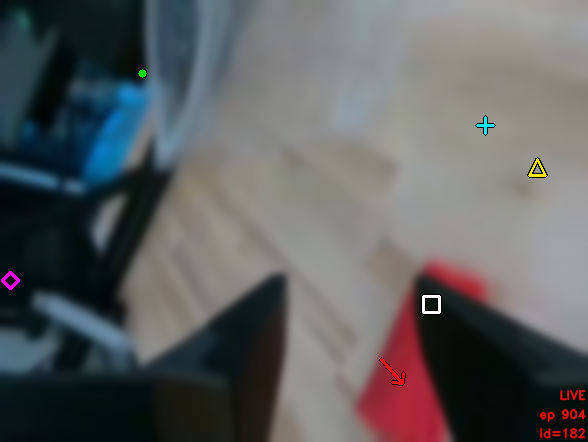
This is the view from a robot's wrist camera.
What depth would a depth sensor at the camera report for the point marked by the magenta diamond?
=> The point marked by the magenta diamond sits about 56.1 centimeters away.
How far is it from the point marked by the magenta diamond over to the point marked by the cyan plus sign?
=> Just about 61.7 centimeters.
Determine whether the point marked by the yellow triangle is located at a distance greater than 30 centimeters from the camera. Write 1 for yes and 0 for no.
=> 0
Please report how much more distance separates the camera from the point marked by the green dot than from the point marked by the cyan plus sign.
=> Close to 22.4 centimeters.
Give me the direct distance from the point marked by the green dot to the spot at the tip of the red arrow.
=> 45.3 centimeters or so.
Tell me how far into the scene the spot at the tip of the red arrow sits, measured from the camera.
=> Estimated at 27.1 centimeters.
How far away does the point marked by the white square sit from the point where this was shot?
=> 8.9 centimeters.
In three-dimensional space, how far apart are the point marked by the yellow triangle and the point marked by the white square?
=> Just about 20.4 centimeters.
